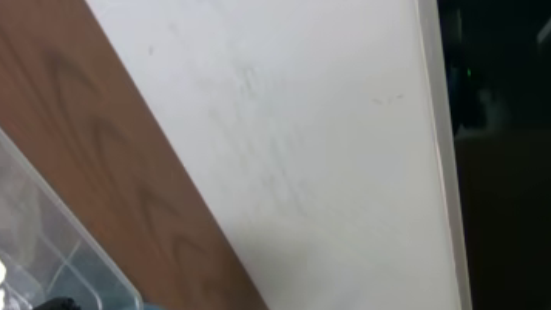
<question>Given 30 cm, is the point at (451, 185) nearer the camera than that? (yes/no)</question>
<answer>No.</answer>
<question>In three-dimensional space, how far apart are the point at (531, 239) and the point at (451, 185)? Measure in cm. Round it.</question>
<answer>Approx. 25 cm.</answer>
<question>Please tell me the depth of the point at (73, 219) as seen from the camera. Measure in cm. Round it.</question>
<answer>Approx. 35 cm.</answer>
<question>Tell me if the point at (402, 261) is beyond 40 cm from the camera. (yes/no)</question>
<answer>Yes.</answer>
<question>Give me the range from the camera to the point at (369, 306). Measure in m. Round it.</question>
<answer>Approx. 0.95 m.</answer>
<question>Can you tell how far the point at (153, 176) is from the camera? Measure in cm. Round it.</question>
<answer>Approx. 66 cm.</answer>
